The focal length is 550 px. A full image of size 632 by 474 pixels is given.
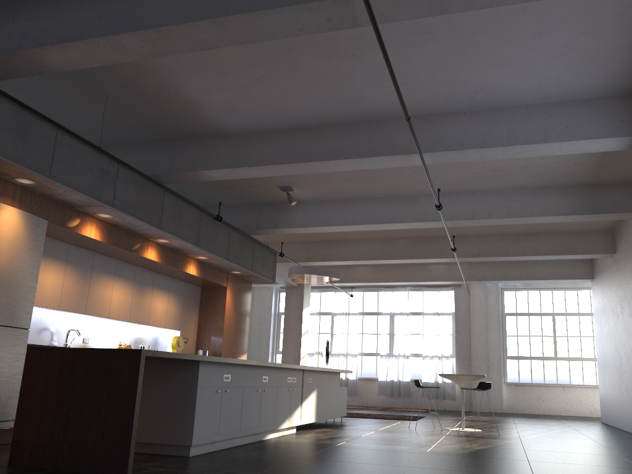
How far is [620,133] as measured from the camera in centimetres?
600

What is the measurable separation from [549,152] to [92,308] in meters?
6.43

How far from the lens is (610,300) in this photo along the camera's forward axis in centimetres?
1185

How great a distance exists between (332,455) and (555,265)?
403 inches

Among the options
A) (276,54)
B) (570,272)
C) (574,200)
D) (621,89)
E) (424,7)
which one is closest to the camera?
(424,7)

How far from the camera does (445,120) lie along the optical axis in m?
6.61

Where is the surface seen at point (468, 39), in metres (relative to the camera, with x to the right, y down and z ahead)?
(1.22, -1.99, 5.20)

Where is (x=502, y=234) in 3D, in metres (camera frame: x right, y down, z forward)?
(3.54, -0.32, 11.84)

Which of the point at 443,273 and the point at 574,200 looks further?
the point at 443,273

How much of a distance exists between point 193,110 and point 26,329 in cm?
317

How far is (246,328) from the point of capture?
11.2 m

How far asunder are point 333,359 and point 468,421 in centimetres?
683

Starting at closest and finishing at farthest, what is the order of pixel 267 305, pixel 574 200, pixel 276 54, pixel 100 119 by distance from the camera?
pixel 276 54
pixel 100 119
pixel 574 200
pixel 267 305

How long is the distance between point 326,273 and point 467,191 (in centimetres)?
296

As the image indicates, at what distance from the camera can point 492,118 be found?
254 inches

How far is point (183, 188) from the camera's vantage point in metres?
9.65

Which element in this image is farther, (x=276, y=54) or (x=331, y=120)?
(x=331, y=120)

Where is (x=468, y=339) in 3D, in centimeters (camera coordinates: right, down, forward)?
(402, 280, 1695)

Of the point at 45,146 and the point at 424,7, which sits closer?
the point at 424,7

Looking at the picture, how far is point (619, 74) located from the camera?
18.7 ft

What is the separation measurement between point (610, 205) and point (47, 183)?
7.91 m

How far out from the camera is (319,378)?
9.01 metres

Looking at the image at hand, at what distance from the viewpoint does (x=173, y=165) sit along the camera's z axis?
24.8 feet
